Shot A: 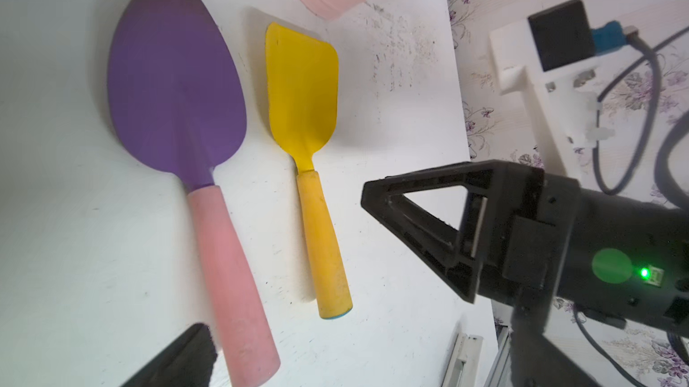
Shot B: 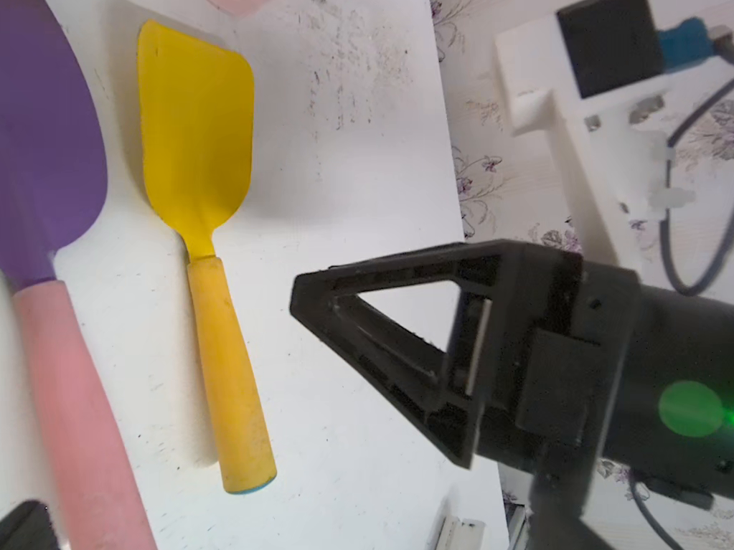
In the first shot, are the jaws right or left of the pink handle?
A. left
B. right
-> B. right
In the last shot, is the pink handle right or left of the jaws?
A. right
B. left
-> B. left
